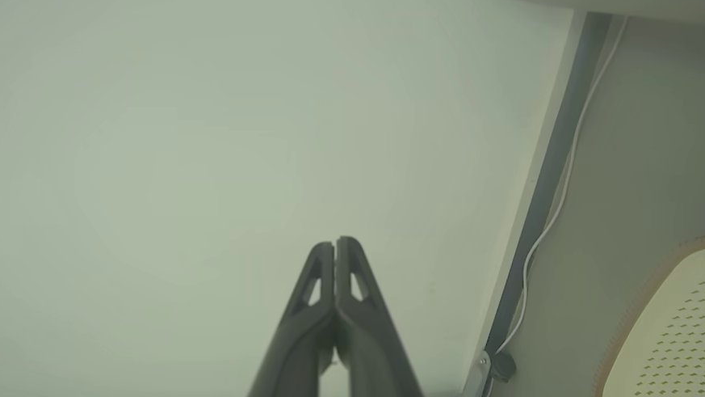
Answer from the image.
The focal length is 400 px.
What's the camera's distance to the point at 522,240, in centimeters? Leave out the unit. 79.6
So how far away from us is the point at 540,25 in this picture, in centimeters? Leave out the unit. 59.3
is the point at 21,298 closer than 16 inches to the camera No
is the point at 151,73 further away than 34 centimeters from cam Yes
